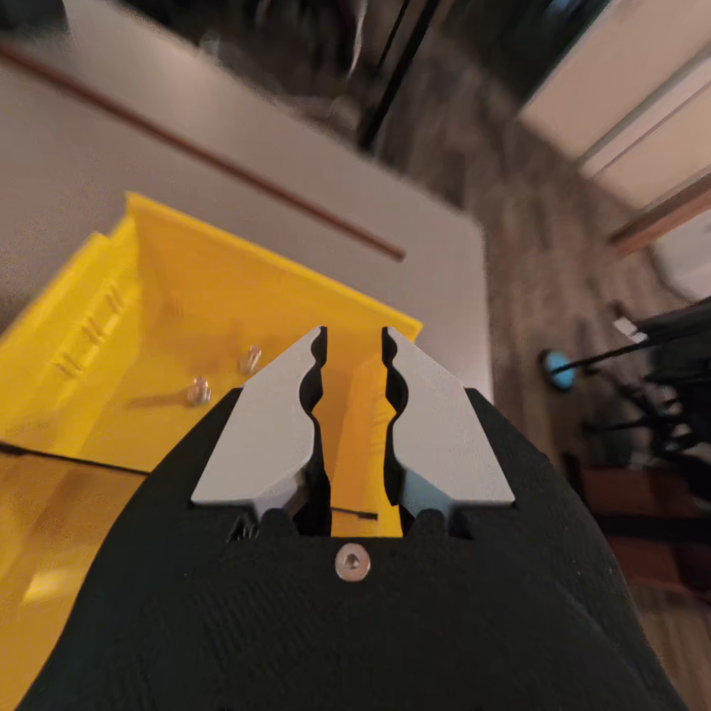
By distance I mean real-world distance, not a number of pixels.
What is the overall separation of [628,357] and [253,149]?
2689 mm

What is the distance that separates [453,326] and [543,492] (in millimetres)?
373

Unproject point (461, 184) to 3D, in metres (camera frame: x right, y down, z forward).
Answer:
(0.705, -1.143, 1.990)

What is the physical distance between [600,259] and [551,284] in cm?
98.5

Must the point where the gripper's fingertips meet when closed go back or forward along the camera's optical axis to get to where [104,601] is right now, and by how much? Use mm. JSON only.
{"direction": "back", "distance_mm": 104}

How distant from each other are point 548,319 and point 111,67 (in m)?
2.099

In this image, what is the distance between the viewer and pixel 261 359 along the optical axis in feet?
0.921

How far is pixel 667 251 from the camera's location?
3150 mm

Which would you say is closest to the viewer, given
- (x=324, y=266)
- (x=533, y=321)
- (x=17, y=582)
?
(x=17, y=582)

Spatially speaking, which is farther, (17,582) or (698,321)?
(698,321)

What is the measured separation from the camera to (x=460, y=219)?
0.533 m

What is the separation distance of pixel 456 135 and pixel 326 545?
9.400 feet

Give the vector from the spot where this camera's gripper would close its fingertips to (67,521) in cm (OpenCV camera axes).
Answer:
(-17.9, 11.6, 3.2)

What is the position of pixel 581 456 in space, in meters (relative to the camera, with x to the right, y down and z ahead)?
(1.117, 0.496, 1.472)

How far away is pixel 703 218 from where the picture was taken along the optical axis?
2.950 metres

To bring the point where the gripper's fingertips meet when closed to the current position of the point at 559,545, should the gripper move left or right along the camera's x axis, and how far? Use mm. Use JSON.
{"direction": "right", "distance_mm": 38}

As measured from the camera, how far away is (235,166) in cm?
35.6

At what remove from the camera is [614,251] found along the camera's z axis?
273.5 cm

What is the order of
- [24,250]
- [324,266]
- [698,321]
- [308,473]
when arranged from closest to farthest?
1. [308,473]
2. [24,250]
3. [324,266]
4. [698,321]

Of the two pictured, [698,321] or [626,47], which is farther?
[626,47]

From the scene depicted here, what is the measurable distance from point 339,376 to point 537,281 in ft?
6.866

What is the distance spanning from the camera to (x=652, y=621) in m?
1.237

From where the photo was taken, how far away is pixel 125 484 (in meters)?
0.204

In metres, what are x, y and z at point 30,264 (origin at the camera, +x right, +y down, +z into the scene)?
(-0.252, -0.070, 0.231)

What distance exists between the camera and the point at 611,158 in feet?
10.546

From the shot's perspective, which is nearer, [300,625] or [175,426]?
[300,625]

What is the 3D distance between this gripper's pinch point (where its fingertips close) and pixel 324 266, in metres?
0.229
